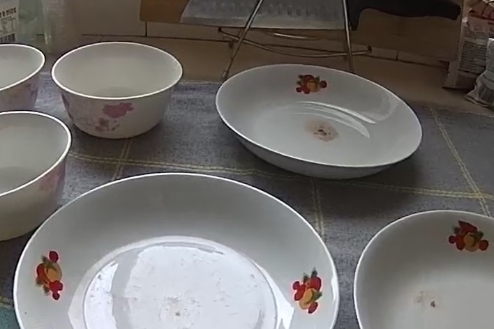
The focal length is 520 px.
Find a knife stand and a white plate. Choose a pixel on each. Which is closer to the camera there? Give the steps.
Knife stand: at (283, 49), depth: about 60.4 cm
White plate: at (163, 281), depth: about 30.6 cm
Compare the depths: 30.6 < 60.4
Answer: white plate
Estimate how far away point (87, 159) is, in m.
0.41
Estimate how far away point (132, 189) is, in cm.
33.3
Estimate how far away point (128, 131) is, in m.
0.42
